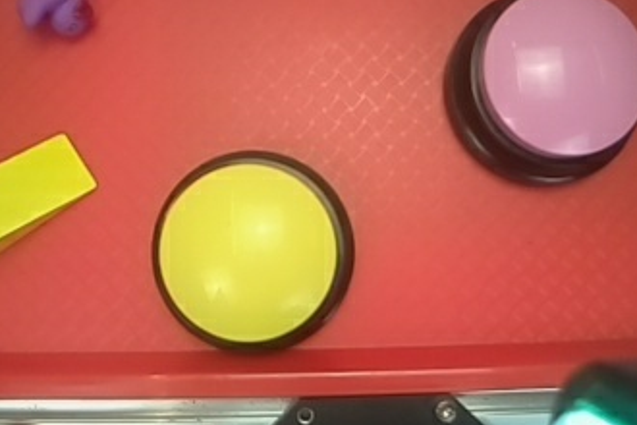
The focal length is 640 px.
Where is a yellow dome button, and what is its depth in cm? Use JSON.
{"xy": [251, 246], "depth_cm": 25.1}
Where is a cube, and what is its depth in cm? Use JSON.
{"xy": [14, 194], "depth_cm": 27.3}
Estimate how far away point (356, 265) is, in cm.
29.3
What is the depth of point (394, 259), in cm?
29.3
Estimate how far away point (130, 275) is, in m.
0.290
